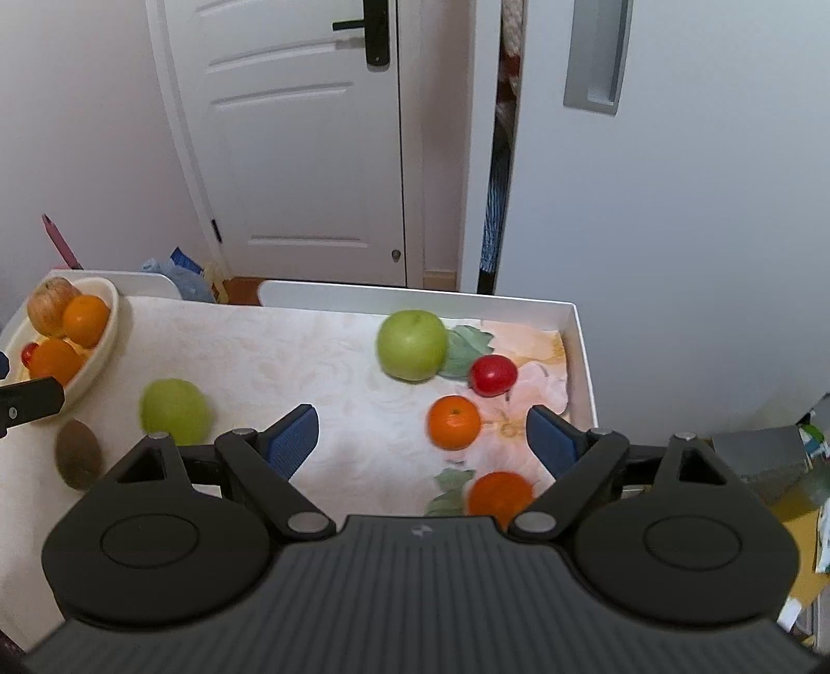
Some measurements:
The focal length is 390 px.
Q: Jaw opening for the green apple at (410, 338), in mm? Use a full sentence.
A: The green apple at (410, 338) measures 50 mm across.
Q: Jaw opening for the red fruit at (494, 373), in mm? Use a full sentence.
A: The red fruit at (494, 373) measures 36 mm across.
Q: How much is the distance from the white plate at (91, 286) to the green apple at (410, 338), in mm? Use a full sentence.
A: The distance of the white plate at (91, 286) from the green apple at (410, 338) is about 397 mm.
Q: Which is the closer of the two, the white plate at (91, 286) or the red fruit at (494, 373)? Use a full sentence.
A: Depth-wise, of the white plate at (91, 286) and the red fruit at (494, 373), the nearer is the red fruit.
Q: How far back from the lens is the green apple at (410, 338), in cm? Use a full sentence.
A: From the viewpoint of this photo, the green apple at (410, 338) is 26.6 cm away.
